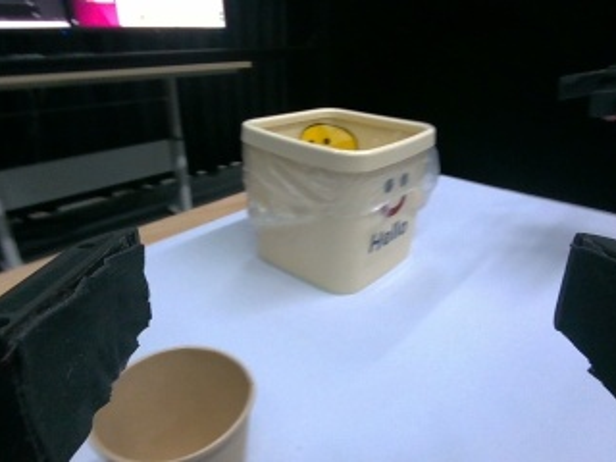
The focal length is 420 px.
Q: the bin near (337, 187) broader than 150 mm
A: yep
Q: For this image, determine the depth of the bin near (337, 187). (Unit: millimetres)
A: 366
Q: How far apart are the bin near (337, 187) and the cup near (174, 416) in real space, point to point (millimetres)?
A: 218
